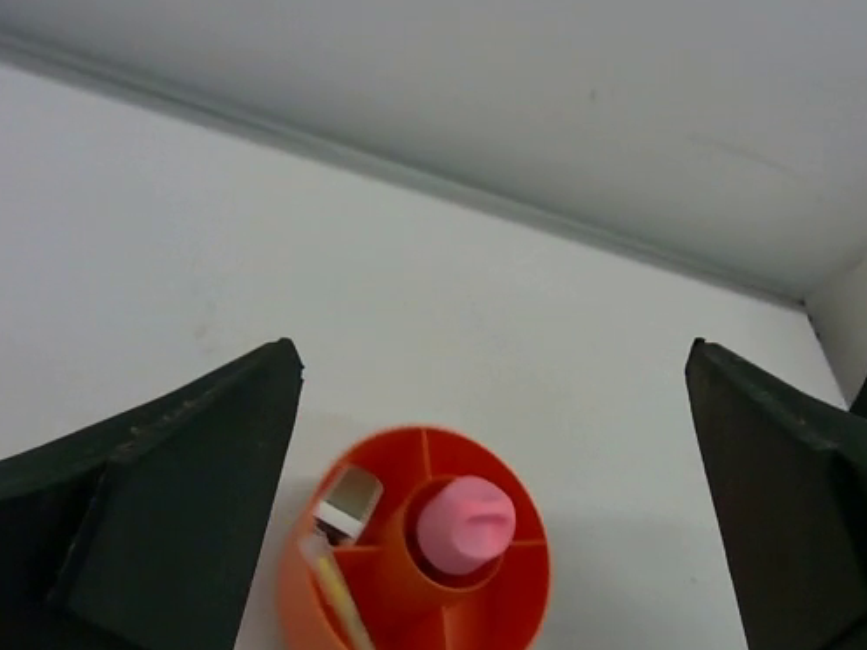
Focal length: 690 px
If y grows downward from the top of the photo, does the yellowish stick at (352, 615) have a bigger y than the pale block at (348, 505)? yes
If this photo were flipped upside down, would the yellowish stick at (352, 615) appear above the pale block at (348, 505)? yes
